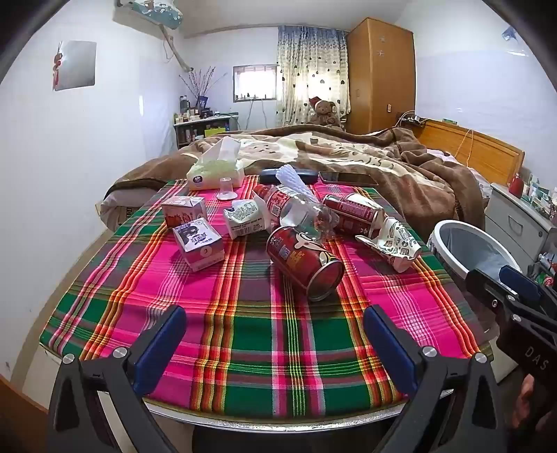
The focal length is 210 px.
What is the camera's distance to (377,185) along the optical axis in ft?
1.698

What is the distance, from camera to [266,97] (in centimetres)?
229.0

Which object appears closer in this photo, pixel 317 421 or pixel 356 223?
pixel 317 421

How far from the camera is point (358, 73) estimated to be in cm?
169.9

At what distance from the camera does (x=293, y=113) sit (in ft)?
7.672

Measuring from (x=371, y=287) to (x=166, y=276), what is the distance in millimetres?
256

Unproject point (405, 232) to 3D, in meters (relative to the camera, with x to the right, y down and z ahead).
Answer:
(0.178, -0.017, 0.256)

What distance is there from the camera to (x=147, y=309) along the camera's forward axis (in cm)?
19.8

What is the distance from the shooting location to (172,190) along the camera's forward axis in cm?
51.7

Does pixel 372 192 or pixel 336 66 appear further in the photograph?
pixel 336 66

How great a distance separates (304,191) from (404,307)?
246mm

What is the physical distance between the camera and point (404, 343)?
0.069 meters

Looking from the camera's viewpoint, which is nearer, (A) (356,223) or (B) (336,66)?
(A) (356,223)

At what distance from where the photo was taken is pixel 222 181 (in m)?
0.428

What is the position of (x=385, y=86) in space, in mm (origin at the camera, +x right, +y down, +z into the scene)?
(1095, -1579, 1485)

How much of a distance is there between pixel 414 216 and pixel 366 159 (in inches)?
15.85

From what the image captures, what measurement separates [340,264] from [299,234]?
2.30 inches

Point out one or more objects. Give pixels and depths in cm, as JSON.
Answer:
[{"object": "tabletop", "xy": [244, 335], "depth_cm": 18.7}, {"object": "cans", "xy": [306, 261], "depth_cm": 20.6}]
